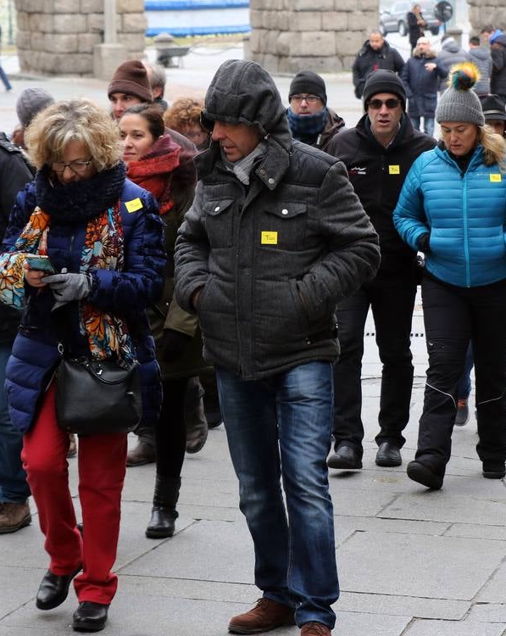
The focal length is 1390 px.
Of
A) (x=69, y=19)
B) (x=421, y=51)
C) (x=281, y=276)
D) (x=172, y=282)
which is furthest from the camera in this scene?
(x=69, y=19)

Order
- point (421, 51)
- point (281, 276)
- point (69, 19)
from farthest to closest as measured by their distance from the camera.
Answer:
point (69, 19), point (421, 51), point (281, 276)

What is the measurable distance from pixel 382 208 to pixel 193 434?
1.45 metres

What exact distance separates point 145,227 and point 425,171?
2006 millimetres

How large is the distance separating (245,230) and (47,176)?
0.76 m

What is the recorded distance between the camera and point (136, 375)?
15.6 ft

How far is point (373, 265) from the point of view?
4.48m

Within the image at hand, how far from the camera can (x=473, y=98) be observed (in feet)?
21.0

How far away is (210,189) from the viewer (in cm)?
454

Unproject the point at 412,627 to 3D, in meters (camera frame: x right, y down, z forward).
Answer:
(0.52, 1.02, 4.59)

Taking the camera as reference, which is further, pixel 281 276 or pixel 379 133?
pixel 379 133

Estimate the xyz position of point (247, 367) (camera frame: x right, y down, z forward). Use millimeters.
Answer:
(-19, 156, 4386)

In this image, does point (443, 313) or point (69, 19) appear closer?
point (443, 313)

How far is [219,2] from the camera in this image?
46.2m

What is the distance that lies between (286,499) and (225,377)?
1.49 feet

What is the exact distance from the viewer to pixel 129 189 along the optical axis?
4.81 m

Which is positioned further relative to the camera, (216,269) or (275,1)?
(275,1)

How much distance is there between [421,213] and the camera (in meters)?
6.52

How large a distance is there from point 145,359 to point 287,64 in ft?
92.2

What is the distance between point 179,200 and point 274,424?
5.33ft

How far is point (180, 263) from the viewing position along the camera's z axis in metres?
4.66

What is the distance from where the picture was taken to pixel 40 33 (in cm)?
3258

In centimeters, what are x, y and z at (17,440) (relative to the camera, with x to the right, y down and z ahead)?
(-96, 50, 570)
